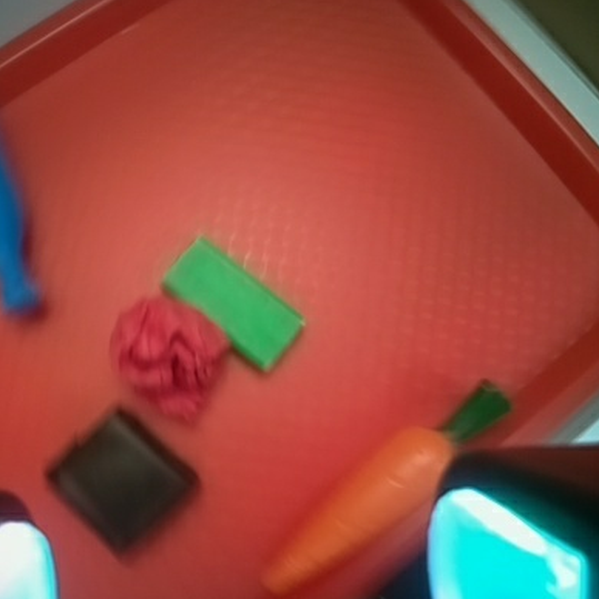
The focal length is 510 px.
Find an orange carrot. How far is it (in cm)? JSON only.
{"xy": [395, 483], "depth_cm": 20.3}
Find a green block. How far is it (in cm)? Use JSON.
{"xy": [206, 280], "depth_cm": 22.1}
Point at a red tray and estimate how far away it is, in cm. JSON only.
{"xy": [303, 105], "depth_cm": 25.1}
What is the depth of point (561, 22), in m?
0.268
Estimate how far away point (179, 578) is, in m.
0.213
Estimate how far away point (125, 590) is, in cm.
21.2
